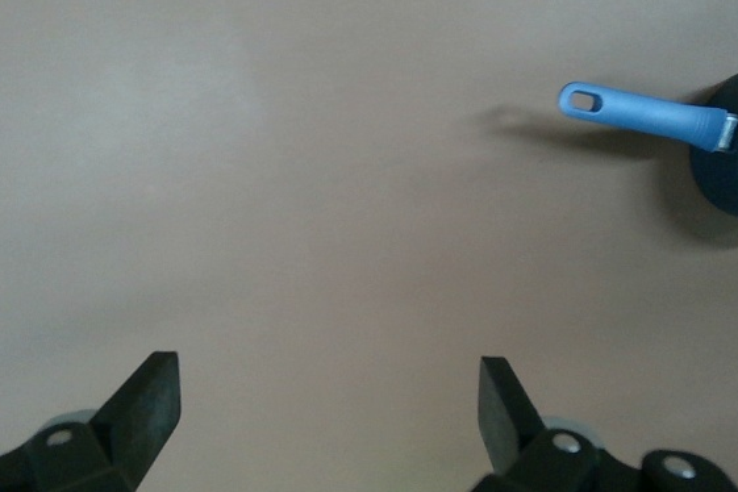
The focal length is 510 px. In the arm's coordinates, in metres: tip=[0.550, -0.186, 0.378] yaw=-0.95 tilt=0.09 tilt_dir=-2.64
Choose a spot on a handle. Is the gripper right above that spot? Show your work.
Handle: pixel (647, 115)
Going straight down, the gripper lands at: (356, 188)
Gap right in the picture ≈ 0.248 m
Gap up in the picture ≈ 0.076 m
Picture right, in the arm's axes = (cos(yaw), sin(yaw)) = (cos(-0.95), sin(-0.95)) = (0.582, -0.813)
Picture up, in the arm's axes = (-sin(yaw), cos(yaw)) = (0.813, 0.582)
Move = gap right × picture right + gap up × picture up = 0.248 × (0.582, -0.813) + 0.076 × (0.813, 0.582) = (0.206, -0.157) m
Target = tip + move = (0.550, -0.186) + (0.206, -0.157) = (0.756, -0.343) m
Length of the move = √(0.206² + (-0.157)²) = 0.259 m
Lined up (within 0.02 m)? 0.259 ≥ 0.02, so no
